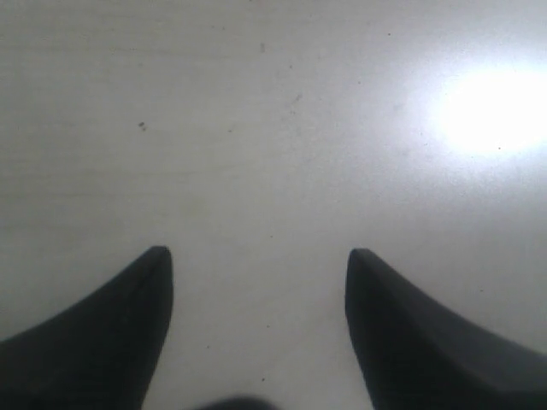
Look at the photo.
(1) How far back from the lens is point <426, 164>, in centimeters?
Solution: 25.5
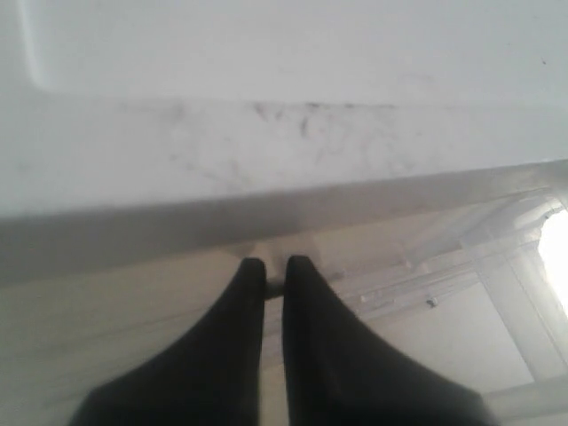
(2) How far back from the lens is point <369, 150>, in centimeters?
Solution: 8.3
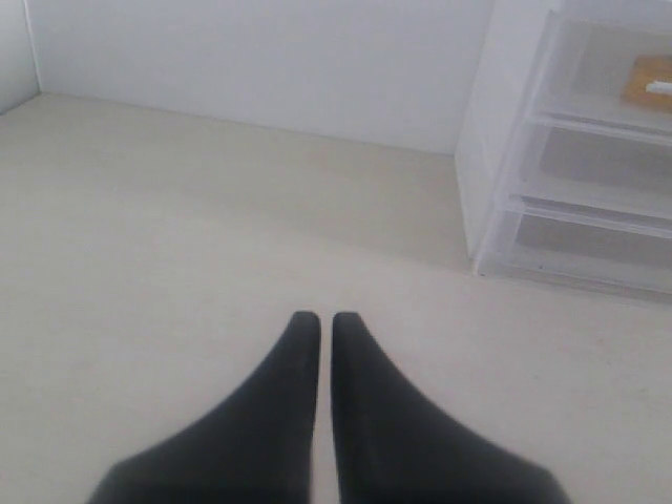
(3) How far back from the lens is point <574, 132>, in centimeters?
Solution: 38.3
